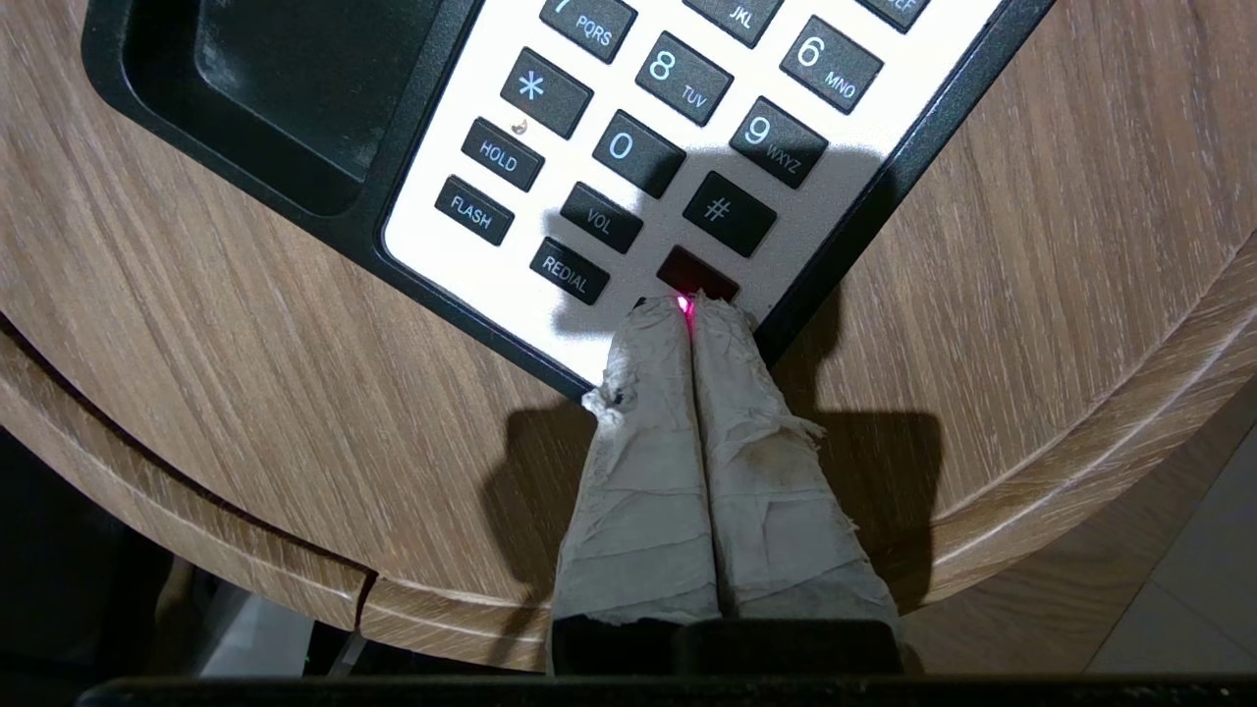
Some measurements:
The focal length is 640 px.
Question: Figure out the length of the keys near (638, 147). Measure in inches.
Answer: 0.6 in.

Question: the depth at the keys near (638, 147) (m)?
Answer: 0.115 m.

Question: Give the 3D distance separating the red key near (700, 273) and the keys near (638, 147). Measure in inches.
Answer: 1.0 in.

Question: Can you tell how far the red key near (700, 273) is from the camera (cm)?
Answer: 12.2 cm.

